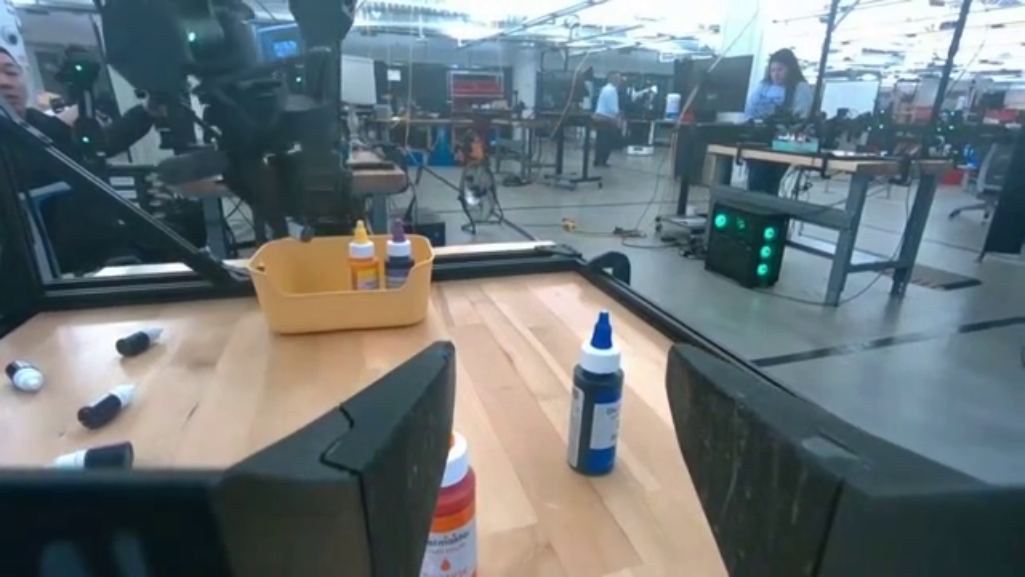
need width of the blue bottle at column 596, row 406
Answer: 0.03 m
Which object lies further away from the lens, the blue bottle at column 596, row 406 or the orange bottle at column 364, row 271?
Answer: The orange bottle
Work out how long the blue bottle at column 596, row 406 is.
Answer: 0.12 m
